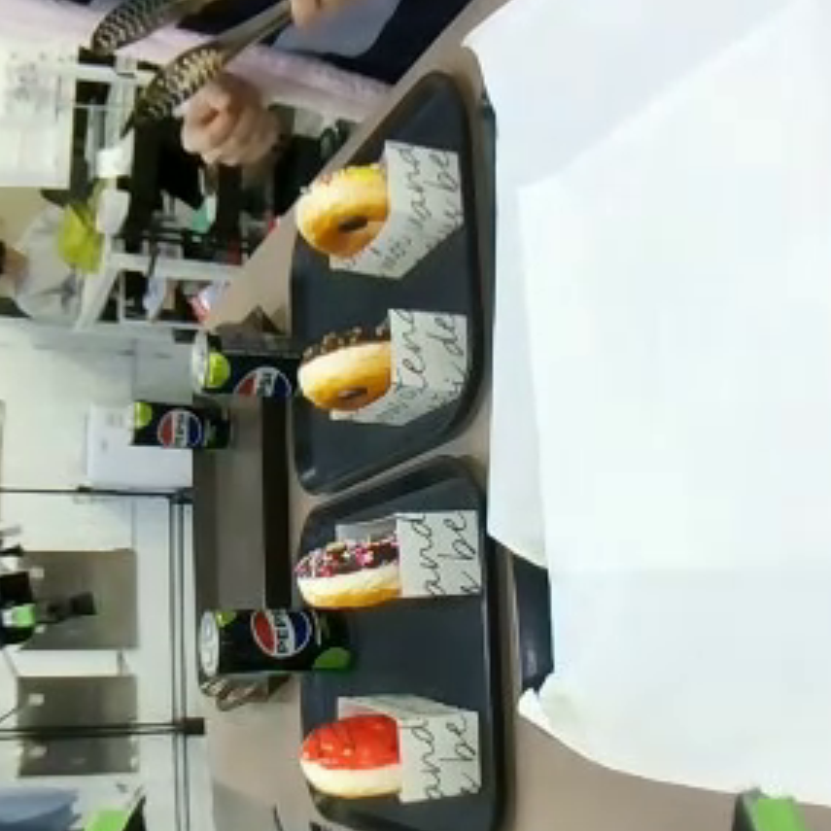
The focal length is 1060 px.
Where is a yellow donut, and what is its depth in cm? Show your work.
Pixel: (345, 205)
Edge pixels: (342, 170), (342, 255)
Size in pixels = 255 - 170 = 85 px
Physical size ≈ 5.7 cm
Depth = focal length * physical size / size in pixels = 1060 * 5.7 / 85 = 71.1 cm
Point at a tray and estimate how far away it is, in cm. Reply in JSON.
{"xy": [430, 648], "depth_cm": 66.0}
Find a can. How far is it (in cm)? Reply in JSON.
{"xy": [243, 640], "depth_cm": 73.1}
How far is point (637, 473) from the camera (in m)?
0.461
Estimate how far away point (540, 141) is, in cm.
54.2
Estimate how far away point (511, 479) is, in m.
0.548
